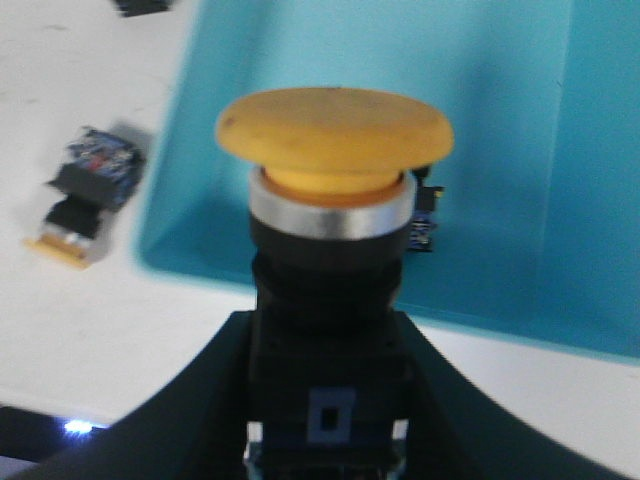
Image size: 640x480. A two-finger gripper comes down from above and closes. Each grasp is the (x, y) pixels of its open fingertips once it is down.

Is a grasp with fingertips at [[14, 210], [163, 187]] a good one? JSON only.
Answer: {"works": false, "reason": "blocked"}

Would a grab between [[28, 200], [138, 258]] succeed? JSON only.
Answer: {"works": false, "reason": "blocked"}

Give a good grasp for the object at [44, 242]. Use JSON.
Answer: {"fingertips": [[56, 266], [121, 134]]}

